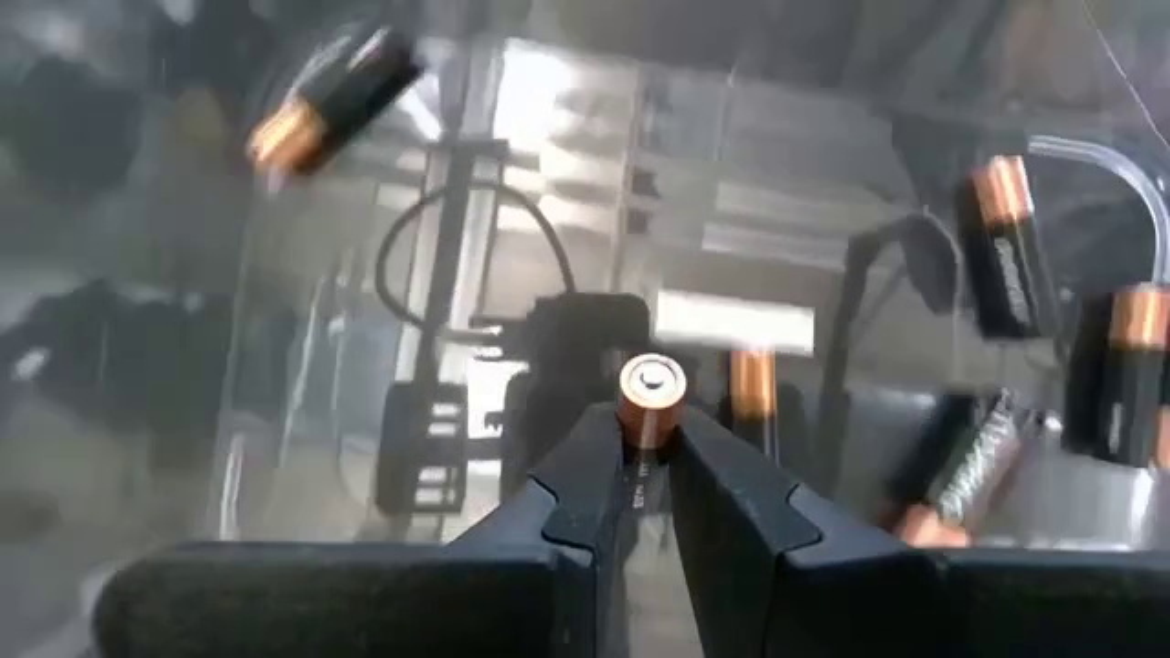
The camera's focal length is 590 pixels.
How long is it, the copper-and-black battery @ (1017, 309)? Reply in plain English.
Taking its longest dimension, the copper-and-black battery @ (1017, 309) measures about 4.1 centimeters.

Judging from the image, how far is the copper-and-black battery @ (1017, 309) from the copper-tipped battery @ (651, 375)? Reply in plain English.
The vector from the copper-and-black battery @ (1017, 309) to the copper-tipped battery @ (651, 375) has a length of 9.9 centimeters.

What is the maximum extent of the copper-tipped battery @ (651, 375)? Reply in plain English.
From one end to the other, the copper-tipped battery @ (651, 375) is roughly 1.6 centimeters.

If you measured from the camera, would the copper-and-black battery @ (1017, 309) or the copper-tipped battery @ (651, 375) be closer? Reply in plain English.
Of the copper-and-black battery @ (1017, 309) and the copper-tipped battery @ (651, 375), the lower depth value goes to the copper-tipped battery.

